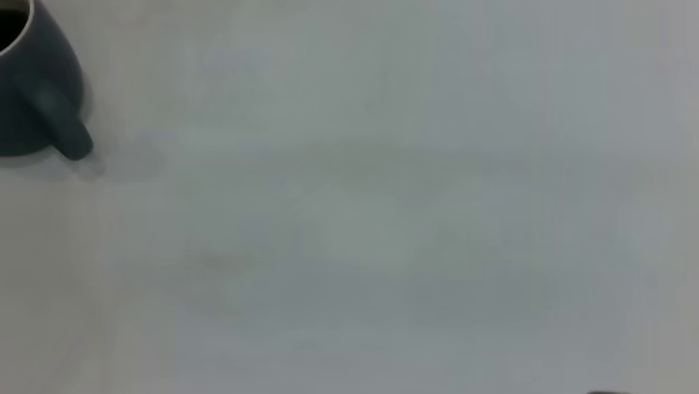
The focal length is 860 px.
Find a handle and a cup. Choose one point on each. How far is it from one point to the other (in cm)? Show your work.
Handle: pixel (70, 137), depth ≈ 52.9 cm
Cup: pixel (13, 103), depth ≈ 51.2 cm
Difference across the image ≈ 3.3 cm
Depth difference = 52.9 − 51.2 = 1.7 cm
Straight-line distance = √(difference across the image² + depth difference²) = √(3.3² + 1.7²) = 3.7 cm
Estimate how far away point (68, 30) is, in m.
0.608
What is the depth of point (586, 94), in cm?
58.4
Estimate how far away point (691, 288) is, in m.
0.514
